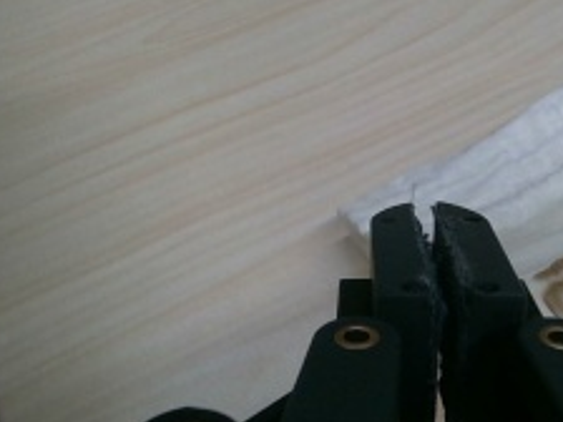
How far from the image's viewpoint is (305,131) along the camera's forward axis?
216 millimetres

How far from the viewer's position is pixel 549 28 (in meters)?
0.23

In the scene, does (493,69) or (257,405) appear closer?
(257,405)

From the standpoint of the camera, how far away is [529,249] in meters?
0.17

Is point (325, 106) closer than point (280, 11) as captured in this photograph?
Yes

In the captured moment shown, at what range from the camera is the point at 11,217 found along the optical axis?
0.713ft

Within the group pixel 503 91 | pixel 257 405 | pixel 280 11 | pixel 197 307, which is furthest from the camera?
pixel 280 11

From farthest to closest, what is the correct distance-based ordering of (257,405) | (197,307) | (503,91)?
(503,91), (197,307), (257,405)

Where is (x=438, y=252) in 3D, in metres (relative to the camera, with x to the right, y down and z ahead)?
(0.029, 0.008, 0.097)

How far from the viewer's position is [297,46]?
244mm

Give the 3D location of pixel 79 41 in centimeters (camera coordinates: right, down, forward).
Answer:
(-9.0, -7.7, 26.9)

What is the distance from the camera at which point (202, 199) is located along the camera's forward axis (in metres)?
0.21

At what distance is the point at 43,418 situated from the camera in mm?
173

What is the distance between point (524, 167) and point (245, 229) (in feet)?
0.33

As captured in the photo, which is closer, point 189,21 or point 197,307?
point 197,307

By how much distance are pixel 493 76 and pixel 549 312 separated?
106mm

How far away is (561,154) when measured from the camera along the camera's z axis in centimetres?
17.7

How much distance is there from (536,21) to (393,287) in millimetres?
205

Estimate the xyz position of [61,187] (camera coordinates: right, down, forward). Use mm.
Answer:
(-81, -9, 221)

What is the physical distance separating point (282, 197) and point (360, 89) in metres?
0.06

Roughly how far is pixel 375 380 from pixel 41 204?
7.26 inches

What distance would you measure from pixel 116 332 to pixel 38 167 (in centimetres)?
8.3

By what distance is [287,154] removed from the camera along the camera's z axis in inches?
8.31
